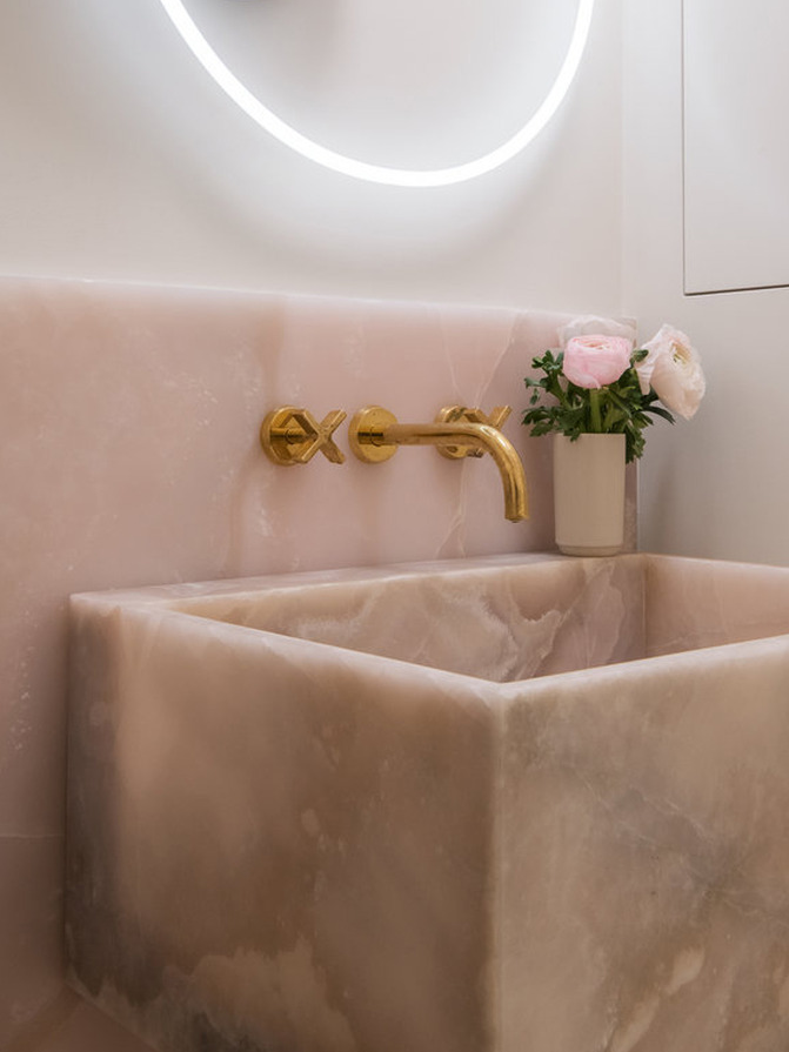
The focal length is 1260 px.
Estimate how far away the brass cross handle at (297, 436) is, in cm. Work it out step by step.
Opposite edges: (262, 422), (344, 421)
Actual span ≈ 6.9 cm
Apparent span = √((344 − 262)² + (422 − 421)²) = 82 px
Depth = focal length × actual span / apparent span = 1260 × 6.9 / 82 = 106.0 cm
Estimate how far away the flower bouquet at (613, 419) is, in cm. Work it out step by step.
Opposite edges: (600, 320), (600, 555)
Actual span ≈ 23.0 cm
Apparent span = 555 − 320 = 235 px
Depth = focal length × actual span / apparent span = 1260 × 23.0 / 235 = 123.3 cm
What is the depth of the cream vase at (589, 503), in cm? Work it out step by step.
Opposite edges: (589, 434), (589, 557)
Actual span ≈ 12.0 cm
Apparent span = 557 − 434 = 123 px
Depth = focal length × actual span / apparent span = 1260 × 12.0 / 123 = 122.9 cm
